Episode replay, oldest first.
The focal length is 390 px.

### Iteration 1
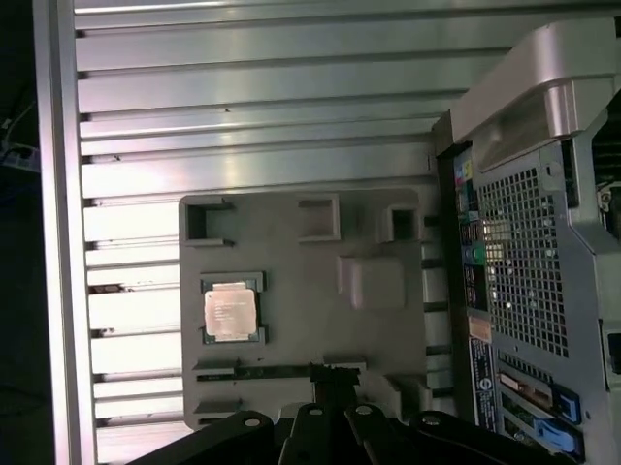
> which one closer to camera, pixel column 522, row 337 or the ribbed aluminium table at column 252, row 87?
pixel column 522, row 337
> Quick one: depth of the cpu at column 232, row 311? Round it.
approx. 33cm
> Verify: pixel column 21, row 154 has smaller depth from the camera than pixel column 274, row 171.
no

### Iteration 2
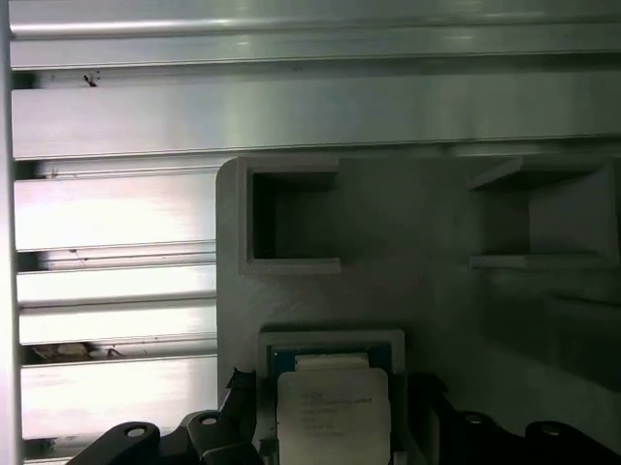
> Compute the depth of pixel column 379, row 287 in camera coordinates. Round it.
approx. 16cm
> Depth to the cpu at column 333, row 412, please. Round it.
approx. 15cm
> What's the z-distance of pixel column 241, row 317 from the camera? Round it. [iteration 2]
approx. 16cm

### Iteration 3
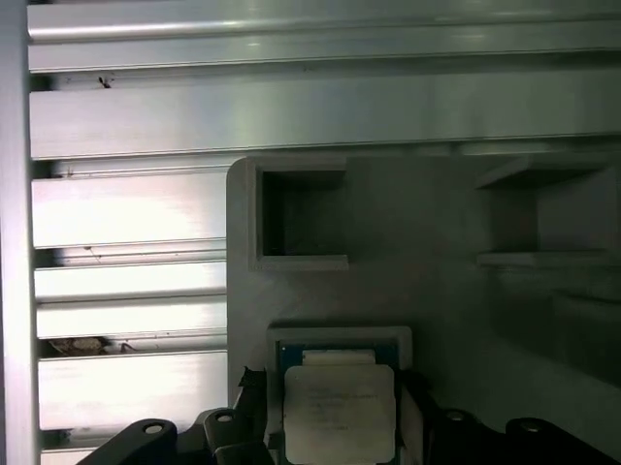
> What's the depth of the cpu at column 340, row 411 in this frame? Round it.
approx. 15cm
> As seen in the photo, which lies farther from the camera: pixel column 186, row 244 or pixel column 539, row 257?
pixel column 186, row 244
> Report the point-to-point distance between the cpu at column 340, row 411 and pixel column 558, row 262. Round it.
approx. 10cm
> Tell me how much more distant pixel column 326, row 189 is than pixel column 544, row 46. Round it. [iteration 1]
approx. 16cm
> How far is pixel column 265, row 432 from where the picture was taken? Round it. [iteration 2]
approx. 15cm
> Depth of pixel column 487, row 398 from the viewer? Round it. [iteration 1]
approx. 33cm
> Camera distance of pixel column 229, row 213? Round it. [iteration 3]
approx. 17cm
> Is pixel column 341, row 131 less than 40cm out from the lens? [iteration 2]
yes
